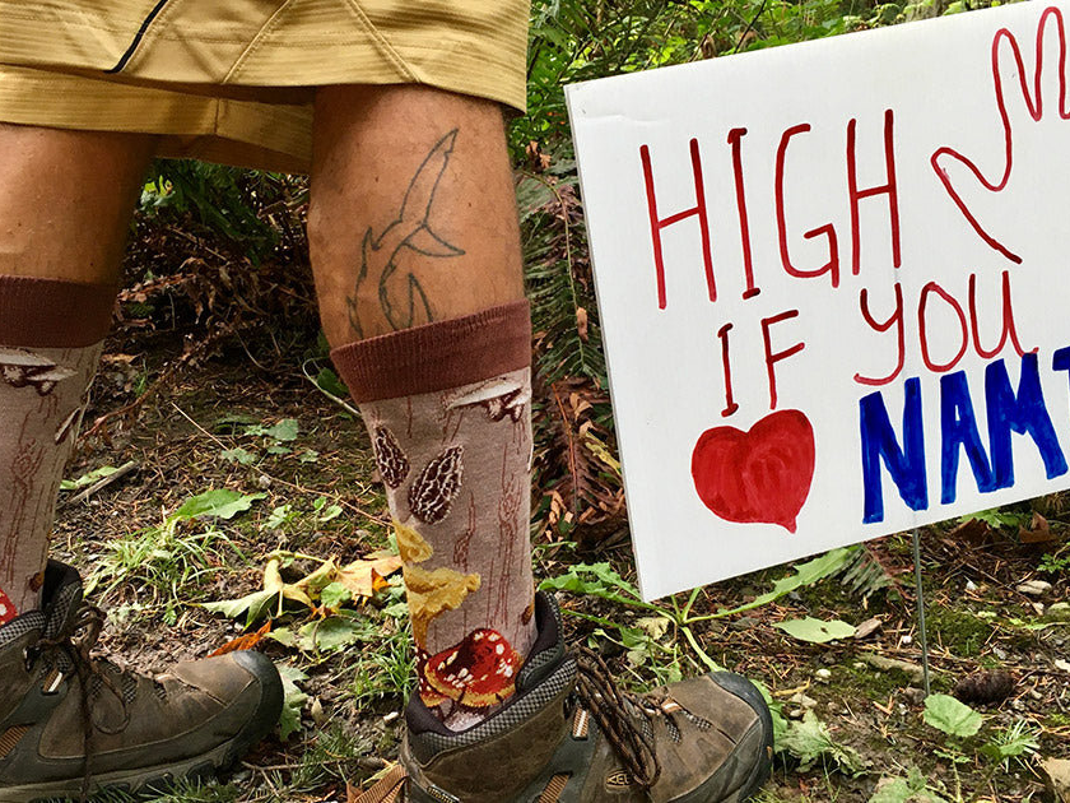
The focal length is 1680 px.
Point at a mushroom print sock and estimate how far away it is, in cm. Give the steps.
Location: (456, 495)
Edges: (438, 323), (478, 720)
Size in pixels = √((478 - 438)² + (720 - 323)²) = 399 px
Real size ≈ 22.2 cm
Distance from the camera = focal length × real size / size in pixels = 1680 × 22.2 / 399 = 93.5 cm
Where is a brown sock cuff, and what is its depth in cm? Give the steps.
Location: (437, 353)
Edges: (340, 376), (529, 332)
Size in pixels = √((529 - 340)² + (376 - 332)²) = 194 px
Real size ≈ 10.4 cm
Distance from the camera = focal length × real size / size in pixels = 1680 × 10.4 / 194 = 90.1 cm
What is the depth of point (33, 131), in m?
0.932
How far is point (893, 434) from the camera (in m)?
1.117
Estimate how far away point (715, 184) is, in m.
1.036
